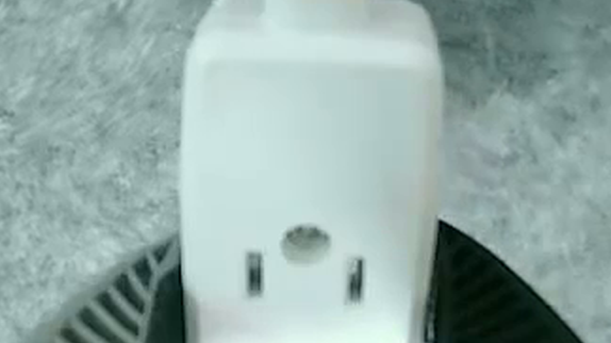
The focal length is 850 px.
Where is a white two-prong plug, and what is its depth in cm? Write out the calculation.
Location: (313, 72)
Opposite edges: (182, 165), (436, 177)
Span in the image = sqrt((436 - 182)^2 + (177 - 165)^2) = 254 px
Actual span: about 3.1 cm
Depth = focal length * actual span / span in the image = 850 * 3.1 / 254 = 10.4 cm
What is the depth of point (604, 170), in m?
0.155
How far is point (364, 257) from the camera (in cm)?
10.7
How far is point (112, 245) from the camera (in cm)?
17.9
